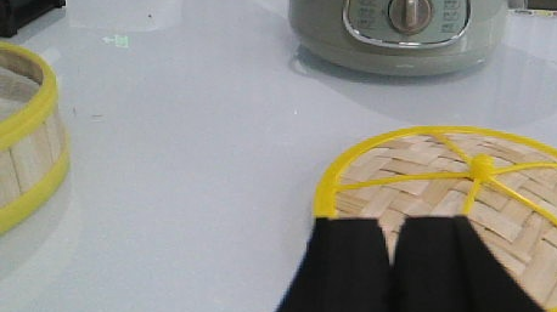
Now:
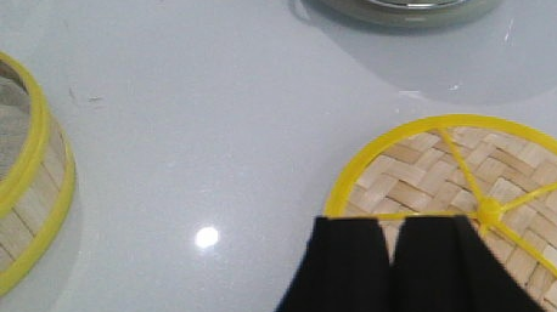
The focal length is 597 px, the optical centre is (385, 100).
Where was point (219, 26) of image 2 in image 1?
[222, 75]
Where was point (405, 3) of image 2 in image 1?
[397, 41]
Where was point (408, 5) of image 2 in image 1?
[399, 43]
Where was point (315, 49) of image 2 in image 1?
[312, 91]
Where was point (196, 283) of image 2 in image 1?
[183, 243]
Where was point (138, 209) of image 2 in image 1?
[129, 189]
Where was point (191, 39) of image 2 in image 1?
[195, 82]
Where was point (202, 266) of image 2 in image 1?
[190, 231]
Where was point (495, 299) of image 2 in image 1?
on the gripper
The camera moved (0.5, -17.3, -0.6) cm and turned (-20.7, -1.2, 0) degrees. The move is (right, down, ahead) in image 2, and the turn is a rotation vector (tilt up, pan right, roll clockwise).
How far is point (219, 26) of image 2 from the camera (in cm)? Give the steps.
Same point in image 1: (222, 75)
Lens distortion: small
With the camera's turn undone = (222, 75) rotated by (20.7, 1.2, 0) degrees = (222, -154)
Parallax in y = -154 - 26 = -180 px
Pixels from centre = -154 - 100 = -254 px
Depth = (focal length · move down - pixels from centre · move ahead) / parallax = (597 · (-17.3) - (-254) · (-0.6)) / (-180) = (-10328.1 - 152.4) / (-180) = -10480.5 / (-180) = 58.2 cm
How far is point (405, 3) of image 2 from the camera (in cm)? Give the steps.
Same point in image 1: (397, 41)
Lens distortion: small
With the camera's turn undone = (397, 41) rotated by (20.7, 1.2, 0) degrees = (412, -196)
Parallax in y = -196 - 3 = -199 px
Pixels from centre = -196 - 100 = -296 px
Depth = (focal length · move down - pixels from centre · move ahead) / parallax = (597 · (-17.3) - (-296) · (-0.6)) / (-199) = (-10328.1 - 177.6) / (-199) = -10505.7 / (-199) = 52.8 cm
